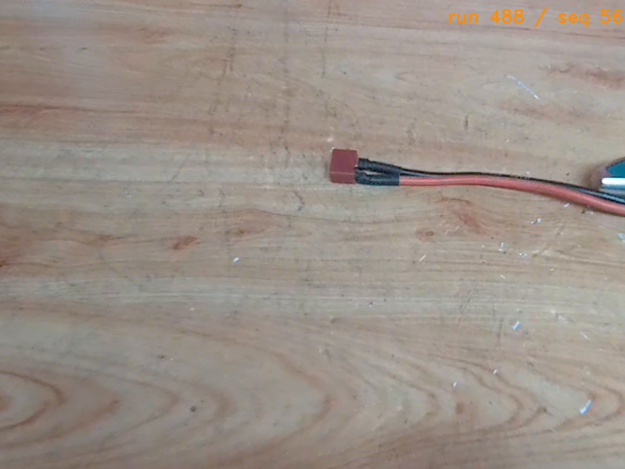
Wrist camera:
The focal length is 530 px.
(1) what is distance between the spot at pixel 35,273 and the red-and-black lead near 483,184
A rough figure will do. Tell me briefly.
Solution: Around 18 centimeters, point to point.
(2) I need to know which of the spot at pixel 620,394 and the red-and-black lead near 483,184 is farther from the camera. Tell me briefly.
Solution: Looks like the red-and-black lead near 483,184.
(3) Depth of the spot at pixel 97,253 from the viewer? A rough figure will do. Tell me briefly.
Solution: 23 centimeters.
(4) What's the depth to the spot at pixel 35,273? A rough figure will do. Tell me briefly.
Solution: About 23 centimeters.
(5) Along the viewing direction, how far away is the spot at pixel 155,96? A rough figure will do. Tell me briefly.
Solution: The camera is 30 centimeters from the spot at pixel 155,96.
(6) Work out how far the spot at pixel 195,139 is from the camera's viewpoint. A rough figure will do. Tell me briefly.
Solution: It's roughly 27 centimeters from the lens.
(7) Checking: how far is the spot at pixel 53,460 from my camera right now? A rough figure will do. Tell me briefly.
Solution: Somewhere near 18 centimeters.
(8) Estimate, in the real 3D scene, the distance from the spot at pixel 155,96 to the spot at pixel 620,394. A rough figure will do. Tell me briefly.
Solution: approx 25 centimeters
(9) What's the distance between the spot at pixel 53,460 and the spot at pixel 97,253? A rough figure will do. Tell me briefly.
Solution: Somewhere around 8 centimeters.
